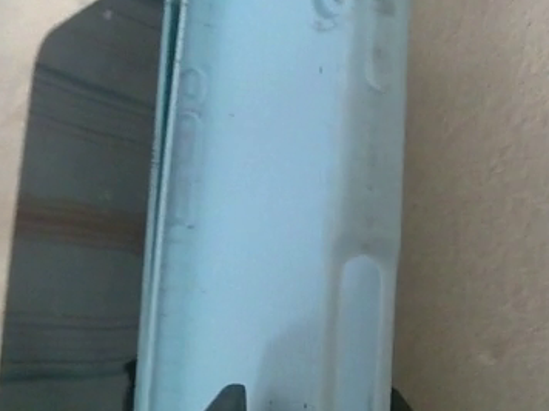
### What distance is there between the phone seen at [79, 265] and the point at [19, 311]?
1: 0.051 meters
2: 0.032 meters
2

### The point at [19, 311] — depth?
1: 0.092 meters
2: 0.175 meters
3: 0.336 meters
2

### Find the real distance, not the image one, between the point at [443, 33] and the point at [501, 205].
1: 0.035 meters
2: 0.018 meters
1

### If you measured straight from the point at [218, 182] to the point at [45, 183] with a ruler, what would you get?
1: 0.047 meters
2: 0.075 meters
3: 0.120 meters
2

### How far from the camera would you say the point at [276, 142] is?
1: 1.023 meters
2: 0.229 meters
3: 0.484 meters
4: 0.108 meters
4

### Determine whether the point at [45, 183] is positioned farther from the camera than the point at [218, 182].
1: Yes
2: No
1

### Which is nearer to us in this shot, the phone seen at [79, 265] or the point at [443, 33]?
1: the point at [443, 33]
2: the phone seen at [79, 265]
1

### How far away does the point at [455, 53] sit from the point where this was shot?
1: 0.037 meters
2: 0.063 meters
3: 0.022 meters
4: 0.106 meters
4

